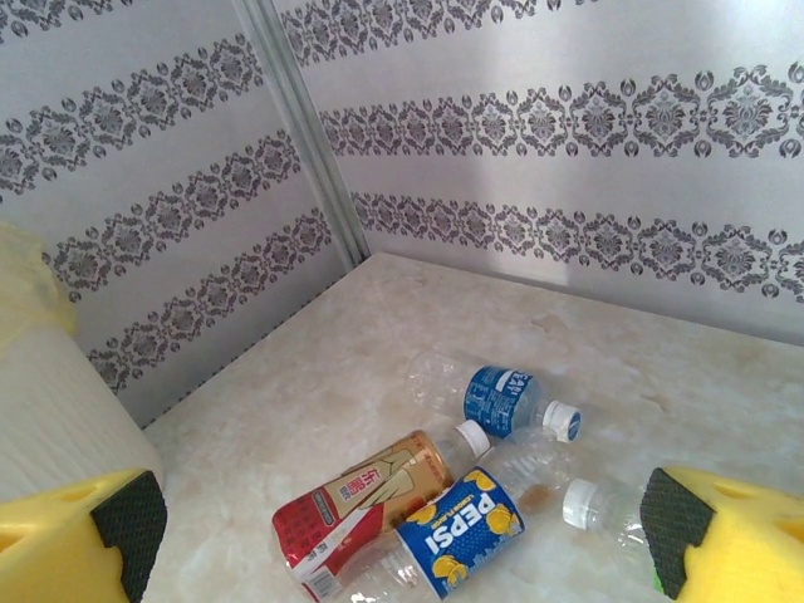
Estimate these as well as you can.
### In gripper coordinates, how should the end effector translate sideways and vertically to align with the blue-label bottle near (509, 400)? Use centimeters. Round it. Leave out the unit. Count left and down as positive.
-9, +18

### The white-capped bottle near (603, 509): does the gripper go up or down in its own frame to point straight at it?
down

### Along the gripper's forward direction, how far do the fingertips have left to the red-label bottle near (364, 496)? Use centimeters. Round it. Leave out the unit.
20

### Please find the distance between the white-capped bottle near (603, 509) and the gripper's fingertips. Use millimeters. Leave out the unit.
300

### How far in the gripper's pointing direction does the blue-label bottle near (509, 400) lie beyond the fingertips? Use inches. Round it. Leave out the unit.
11

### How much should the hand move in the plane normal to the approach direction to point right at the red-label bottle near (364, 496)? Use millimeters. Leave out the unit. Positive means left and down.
+28, +217

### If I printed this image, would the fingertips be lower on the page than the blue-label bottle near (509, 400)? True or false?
True

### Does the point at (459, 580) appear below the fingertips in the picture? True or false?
True

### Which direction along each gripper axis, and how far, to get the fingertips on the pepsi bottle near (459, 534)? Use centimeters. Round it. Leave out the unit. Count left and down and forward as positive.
-4, +21, +16

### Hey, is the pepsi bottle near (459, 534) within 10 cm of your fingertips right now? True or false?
False

